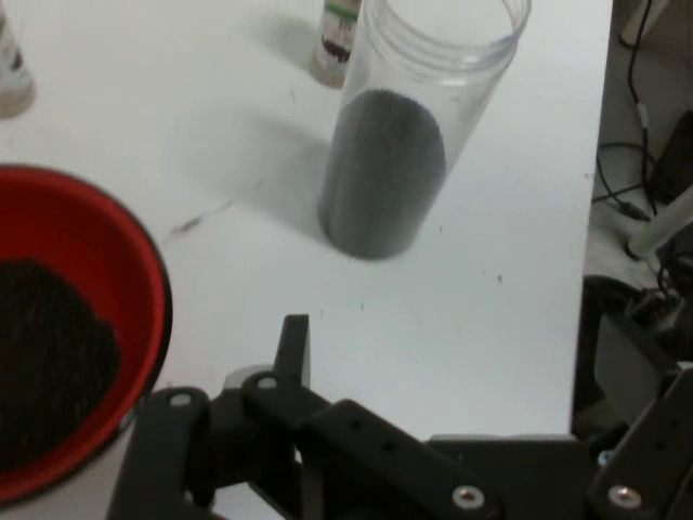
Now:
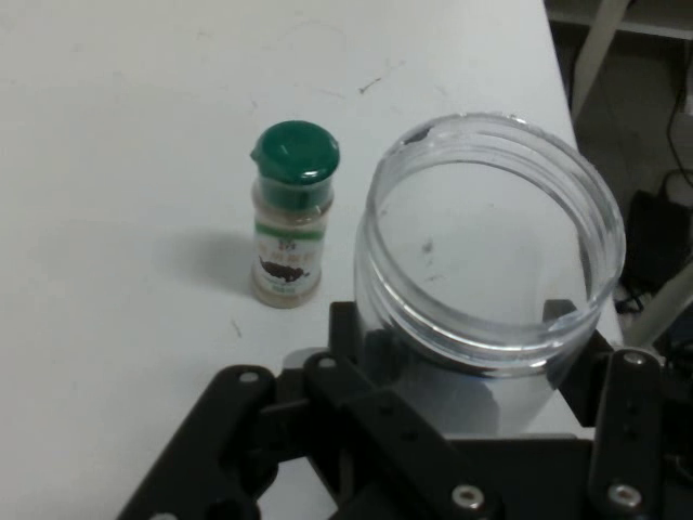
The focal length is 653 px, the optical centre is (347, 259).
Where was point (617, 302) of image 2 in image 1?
[634, 208]
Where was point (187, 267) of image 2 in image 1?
[263, 38]
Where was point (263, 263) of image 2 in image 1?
[324, 42]
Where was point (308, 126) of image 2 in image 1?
out of view
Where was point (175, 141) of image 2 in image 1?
out of view
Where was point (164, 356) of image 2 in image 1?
[233, 100]
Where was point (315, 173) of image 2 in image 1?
out of view
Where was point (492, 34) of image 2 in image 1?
out of view
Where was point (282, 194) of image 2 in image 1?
out of view
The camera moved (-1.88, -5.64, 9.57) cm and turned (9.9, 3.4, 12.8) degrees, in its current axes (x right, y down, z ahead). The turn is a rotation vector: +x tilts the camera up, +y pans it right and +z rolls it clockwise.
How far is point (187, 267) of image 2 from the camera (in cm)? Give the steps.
In image 1: (263, 38)
Lens distortion: small
With the camera's turn undone = (263, 38) rotated by (-9.9, -3.4, -12.8) degrees = (194, 183)
Parallax in y = 183 − 267 = -84 px
Pixels from centre = 183 − 259 = -76 px
Depth = (focal length × move down − pixels from centre × move ahead) ÷ parallax = (653 × (-5.64) − (-76) × 9.57) ÷ (-84) = (-3682.92 − (-727.32)) ÷ (-84) = -2955.6 ÷ (-84) = 35.2 cm
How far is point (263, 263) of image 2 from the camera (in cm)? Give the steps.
In image 1: (324, 42)
Lens distortion: small
With the camera's turn undone = (324, 42) rotated by (-9.9, -3.4, -12.8) degrees = (253, 174)
Parallax in y = 174 − 263 = -89 px
Pixels from centre = 174 − 259 = -85 px
Depth = (focal length × move down − pixels from centre × move ahead) ÷ parallax = (653 × (-5.64) − (-85) × 9.57) ÷ (-89) = (-3682.92 − (-813.45)) ÷ (-89) = -2869.47 ÷ (-89) = 32.2 cm
